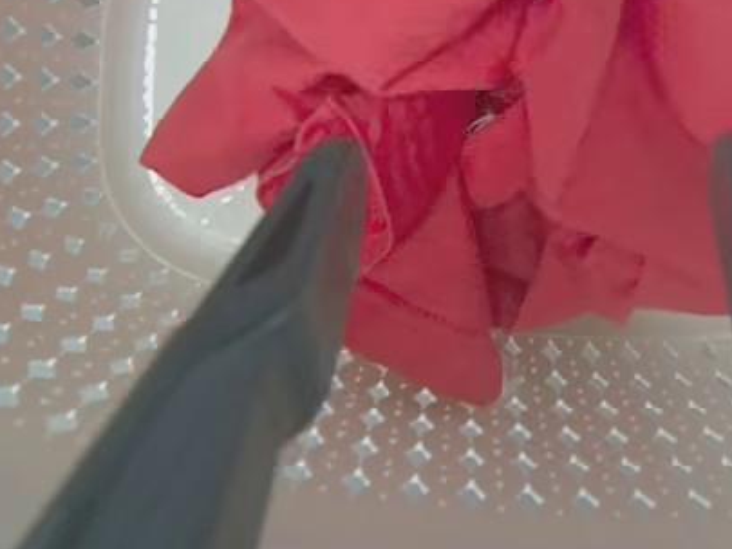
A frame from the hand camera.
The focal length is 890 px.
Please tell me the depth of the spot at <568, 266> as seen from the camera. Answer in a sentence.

In camera coordinates, the spot at <568, 266> has a depth of 23 cm.

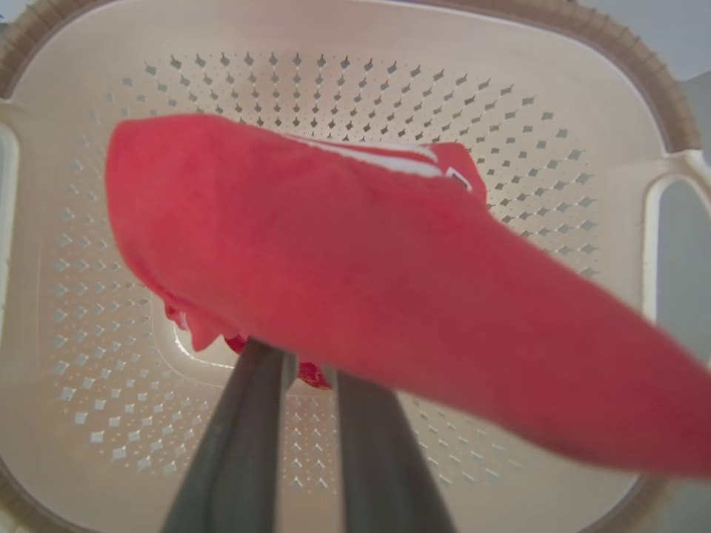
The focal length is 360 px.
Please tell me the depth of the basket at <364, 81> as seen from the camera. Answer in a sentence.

In camera coordinates, the basket at <364, 81> has a depth of 20 cm.

